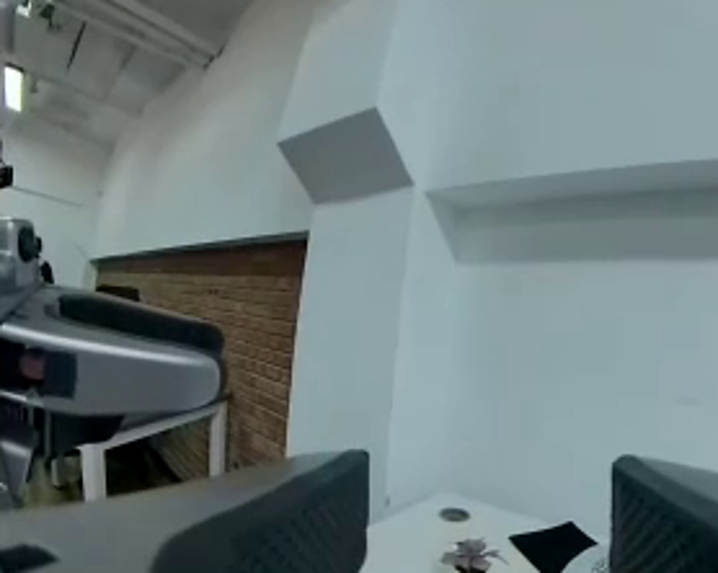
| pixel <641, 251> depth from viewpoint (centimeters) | 65.2 |
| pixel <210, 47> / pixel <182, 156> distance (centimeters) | 77.0 |
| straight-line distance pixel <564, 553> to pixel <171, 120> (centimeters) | 360.4 |
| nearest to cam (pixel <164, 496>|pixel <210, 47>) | pixel <164, 496> |
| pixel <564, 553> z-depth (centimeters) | 55.1 |
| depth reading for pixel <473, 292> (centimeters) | 95.2 |
